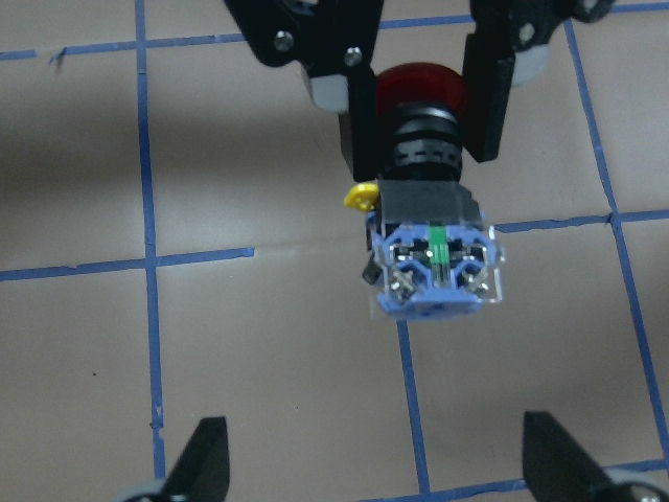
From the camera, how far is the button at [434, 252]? 176 millimeters
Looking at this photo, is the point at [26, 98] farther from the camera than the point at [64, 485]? yes
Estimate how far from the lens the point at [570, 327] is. 479 millimeters
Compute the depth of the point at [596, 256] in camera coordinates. 495 millimeters
